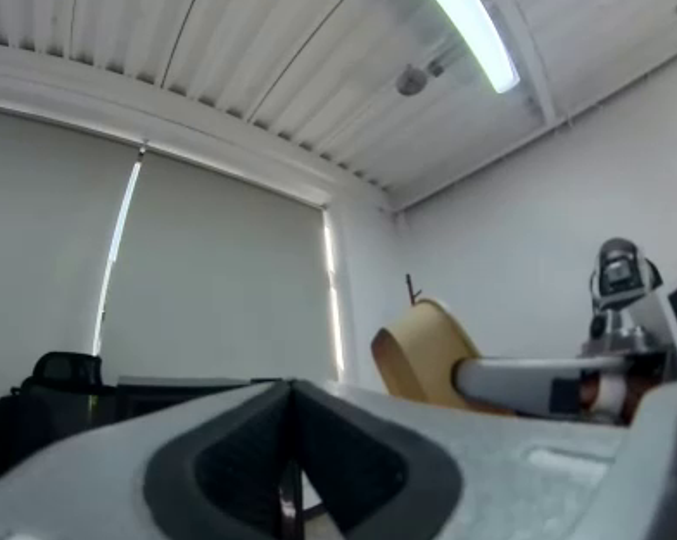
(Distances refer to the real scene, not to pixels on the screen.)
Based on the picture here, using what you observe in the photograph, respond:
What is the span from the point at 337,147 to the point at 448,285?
1757 mm

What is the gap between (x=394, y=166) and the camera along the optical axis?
2.606 meters

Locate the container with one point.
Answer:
(418, 352)

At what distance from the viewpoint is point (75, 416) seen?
66.7cm

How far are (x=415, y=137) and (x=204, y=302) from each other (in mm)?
2240

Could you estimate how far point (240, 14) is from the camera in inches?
40.19

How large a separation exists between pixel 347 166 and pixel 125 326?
2.334 metres

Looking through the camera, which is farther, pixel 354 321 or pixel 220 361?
pixel 354 321

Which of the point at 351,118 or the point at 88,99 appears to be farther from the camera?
the point at 351,118

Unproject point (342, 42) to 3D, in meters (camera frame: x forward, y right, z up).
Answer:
(1.325, 0.097, 1.425)

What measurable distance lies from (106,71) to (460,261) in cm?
342.2

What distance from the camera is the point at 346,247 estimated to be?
7.614 feet

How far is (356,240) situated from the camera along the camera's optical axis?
97.08 inches

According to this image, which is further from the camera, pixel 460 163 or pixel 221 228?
pixel 460 163

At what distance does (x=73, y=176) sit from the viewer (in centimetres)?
101.4

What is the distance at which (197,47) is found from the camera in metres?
1.127

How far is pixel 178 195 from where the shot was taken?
1.522 metres

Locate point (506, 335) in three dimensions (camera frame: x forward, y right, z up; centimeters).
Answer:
(225.0, 154.2, -59.6)
